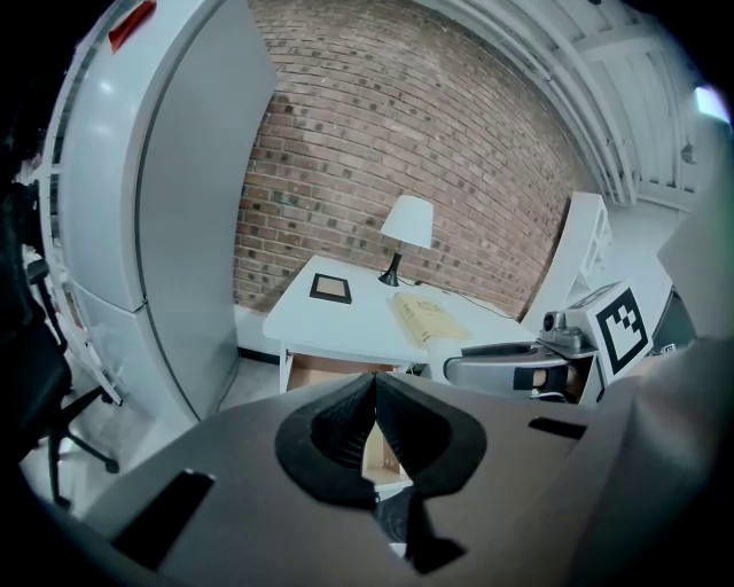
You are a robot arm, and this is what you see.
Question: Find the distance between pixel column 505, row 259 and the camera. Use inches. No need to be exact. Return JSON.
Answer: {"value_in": 40}

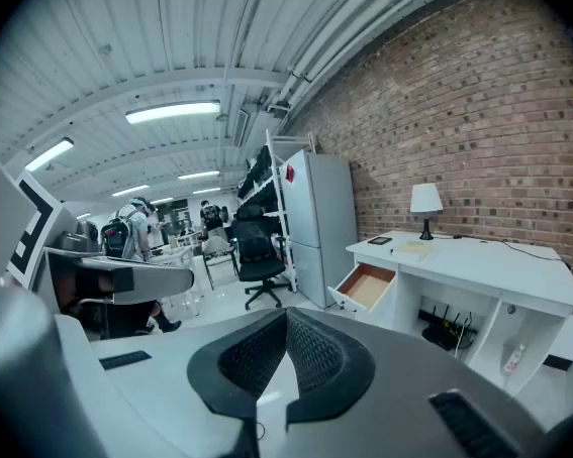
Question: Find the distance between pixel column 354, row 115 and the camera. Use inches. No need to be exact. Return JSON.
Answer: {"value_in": 50}

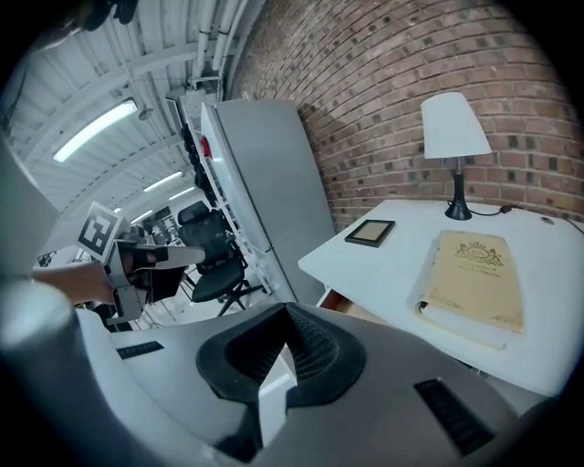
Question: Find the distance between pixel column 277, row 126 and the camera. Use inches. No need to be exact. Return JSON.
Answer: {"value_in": 26}

